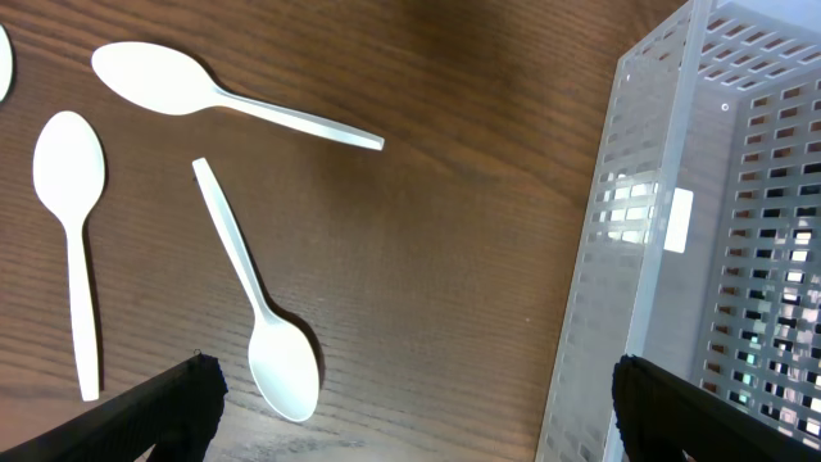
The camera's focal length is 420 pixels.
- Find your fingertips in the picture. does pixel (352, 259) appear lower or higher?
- Higher
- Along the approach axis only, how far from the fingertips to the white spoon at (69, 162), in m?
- 0.166 metres
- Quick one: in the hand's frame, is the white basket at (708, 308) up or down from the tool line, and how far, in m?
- Down 0.107 metres
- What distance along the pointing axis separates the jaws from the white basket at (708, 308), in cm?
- 17.2 centimetres
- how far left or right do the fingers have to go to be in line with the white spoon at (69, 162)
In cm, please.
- Left 20.3 centimetres
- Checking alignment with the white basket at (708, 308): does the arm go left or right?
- Right
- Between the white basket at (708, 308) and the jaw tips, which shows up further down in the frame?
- The jaw tips
